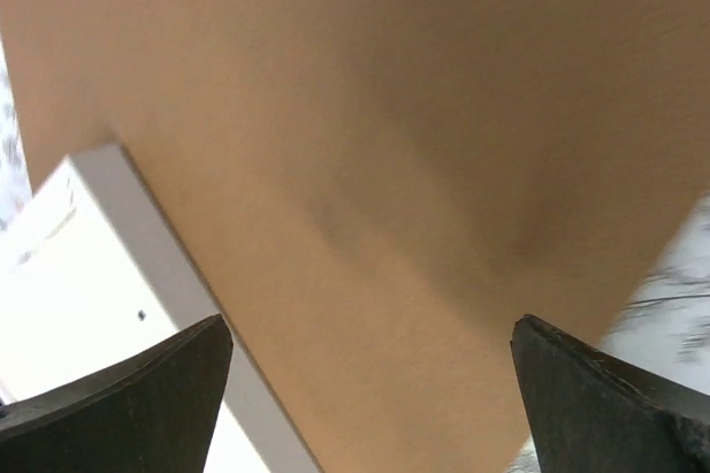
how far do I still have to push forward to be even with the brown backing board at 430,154 0.048m.
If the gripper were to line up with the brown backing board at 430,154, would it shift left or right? Right.
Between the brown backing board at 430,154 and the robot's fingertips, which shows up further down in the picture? The robot's fingertips.
